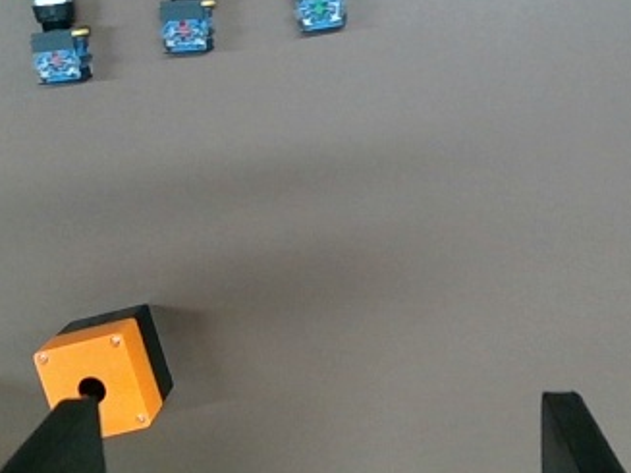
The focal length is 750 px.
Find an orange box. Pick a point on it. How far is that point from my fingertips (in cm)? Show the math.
Where the fingertips would meet: pixel (322, 408), depth ≈ 16.4 cm
Orange box: pixel (107, 356), depth ≈ 56.3 cm
Ahead = object depth - fingertip depth = 56.3 - 16.4 = 39.9 cm
Right of the fingertips ≈ -18.9 cm
Down from the fingertips ≈ 10.7 cm
Distance = sqrt(ahead^2 + right^2 + down^2) = sqrt(39.9^2 + (-18.9)^2 + 10.7^2) = 45.4 cm
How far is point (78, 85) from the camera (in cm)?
59.7
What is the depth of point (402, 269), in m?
0.612
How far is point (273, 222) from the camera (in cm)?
61.0
